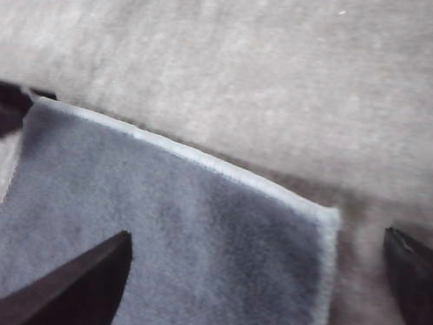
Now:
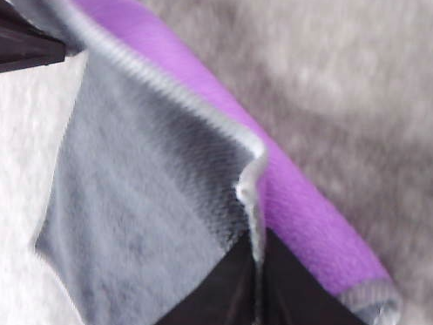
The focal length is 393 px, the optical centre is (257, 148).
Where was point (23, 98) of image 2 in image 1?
out of view
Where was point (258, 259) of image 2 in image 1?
on the gripper
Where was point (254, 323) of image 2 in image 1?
on the gripper
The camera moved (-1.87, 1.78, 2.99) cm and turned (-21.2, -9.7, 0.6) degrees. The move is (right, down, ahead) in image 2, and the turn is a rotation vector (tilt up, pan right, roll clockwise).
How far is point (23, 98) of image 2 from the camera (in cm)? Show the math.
In image 1: out of view, so can't triangulate
Depth by eye ≈ 32.4 cm
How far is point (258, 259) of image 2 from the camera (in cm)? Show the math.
In image 1: it moves with the camera, so can't triangulate
Depth by eye ≈ 10.4 cm
